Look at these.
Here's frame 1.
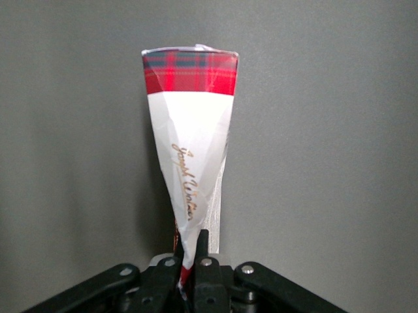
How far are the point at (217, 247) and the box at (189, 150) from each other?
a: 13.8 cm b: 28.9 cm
a: 13.8 cm
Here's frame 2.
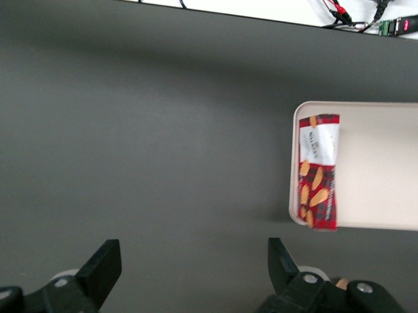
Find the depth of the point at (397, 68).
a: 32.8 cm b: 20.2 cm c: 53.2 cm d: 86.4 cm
c: 53.2 cm
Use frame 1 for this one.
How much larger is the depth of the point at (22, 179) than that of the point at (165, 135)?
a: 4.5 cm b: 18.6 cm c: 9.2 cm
c: 9.2 cm
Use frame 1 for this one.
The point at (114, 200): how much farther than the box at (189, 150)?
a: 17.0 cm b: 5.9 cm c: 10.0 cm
c: 10.0 cm
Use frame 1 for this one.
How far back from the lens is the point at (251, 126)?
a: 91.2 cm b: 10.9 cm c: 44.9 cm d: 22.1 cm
d: 22.1 cm
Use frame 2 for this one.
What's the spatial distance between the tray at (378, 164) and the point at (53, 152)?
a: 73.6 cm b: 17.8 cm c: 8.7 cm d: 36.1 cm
a: 73.6 cm
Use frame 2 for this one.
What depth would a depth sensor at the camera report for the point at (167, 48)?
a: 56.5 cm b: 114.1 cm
a: 56.5 cm
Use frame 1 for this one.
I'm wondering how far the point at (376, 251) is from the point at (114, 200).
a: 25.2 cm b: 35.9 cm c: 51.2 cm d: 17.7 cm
a: 25.2 cm
